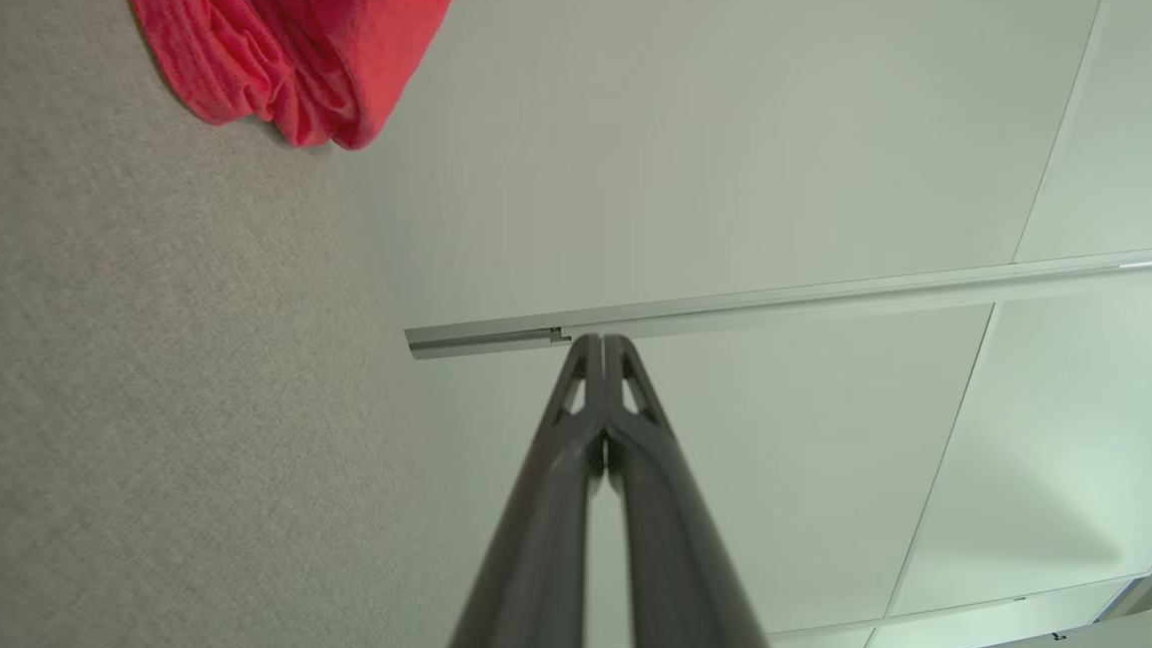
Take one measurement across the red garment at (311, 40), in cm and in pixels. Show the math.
Real span ≈ 12.3 cm
Edges: (147, 40), (431, 40)
Apparent span = 431 - 147 = 284 px
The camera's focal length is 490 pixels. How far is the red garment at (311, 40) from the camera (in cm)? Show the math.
Depth = focal length × real span / apparent span = 490 × 12.3 / 284 = 21.2 cm
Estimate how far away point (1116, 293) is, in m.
0.877
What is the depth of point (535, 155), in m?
0.666
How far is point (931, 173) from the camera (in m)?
0.730
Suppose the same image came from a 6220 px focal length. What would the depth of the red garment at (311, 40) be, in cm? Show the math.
Depth = focal length × real span / apparent span = 6220 × 12.3 / 284 = 269.4 cm
